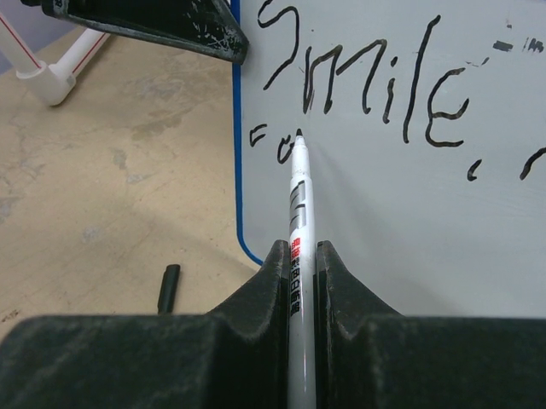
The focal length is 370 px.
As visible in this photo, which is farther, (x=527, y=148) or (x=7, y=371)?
(x=527, y=148)

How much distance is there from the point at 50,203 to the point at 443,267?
1.242ft

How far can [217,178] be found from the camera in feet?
1.23

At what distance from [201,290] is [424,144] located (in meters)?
0.22

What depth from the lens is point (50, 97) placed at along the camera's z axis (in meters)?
0.48

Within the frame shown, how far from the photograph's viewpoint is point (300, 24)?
0.17 meters

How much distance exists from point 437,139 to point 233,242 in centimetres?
21.3

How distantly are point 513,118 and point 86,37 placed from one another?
553 millimetres

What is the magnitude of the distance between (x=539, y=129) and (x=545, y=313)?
0.09 metres

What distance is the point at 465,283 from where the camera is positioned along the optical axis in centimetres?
17.8

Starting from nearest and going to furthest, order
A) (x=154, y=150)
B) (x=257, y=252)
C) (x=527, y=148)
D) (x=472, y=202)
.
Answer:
(x=527, y=148)
(x=472, y=202)
(x=257, y=252)
(x=154, y=150)

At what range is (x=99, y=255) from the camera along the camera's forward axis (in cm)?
34.7

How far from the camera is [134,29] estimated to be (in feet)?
0.58

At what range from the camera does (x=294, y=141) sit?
197 mm

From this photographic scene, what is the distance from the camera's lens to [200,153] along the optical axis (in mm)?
399

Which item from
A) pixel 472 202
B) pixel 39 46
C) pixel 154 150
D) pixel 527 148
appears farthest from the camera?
pixel 39 46

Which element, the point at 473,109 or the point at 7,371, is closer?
the point at 7,371

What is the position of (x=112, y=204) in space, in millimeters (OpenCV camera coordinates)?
(-157, 1, 379)

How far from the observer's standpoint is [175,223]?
0.35 meters

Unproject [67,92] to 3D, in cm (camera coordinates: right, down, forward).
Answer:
(-25.6, -14.1, 49.0)

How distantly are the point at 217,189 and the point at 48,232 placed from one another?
0.17 meters

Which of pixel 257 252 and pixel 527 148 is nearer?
pixel 527 148

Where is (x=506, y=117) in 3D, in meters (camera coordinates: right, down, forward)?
(0.089, -0.033, 0.133)
